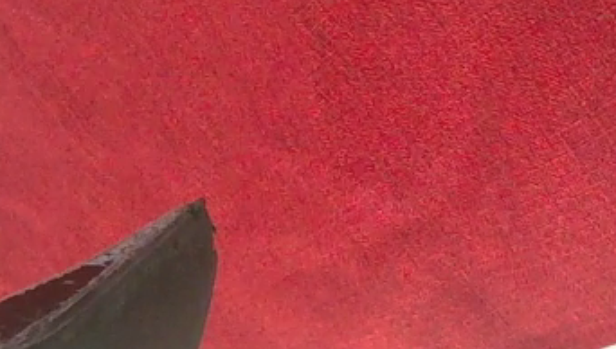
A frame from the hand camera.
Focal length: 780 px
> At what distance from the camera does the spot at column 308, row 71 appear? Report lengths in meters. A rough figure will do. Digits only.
0.24
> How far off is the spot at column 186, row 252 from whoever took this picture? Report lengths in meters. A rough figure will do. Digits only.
0.14
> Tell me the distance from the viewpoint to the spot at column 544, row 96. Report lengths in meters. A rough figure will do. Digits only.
0.20
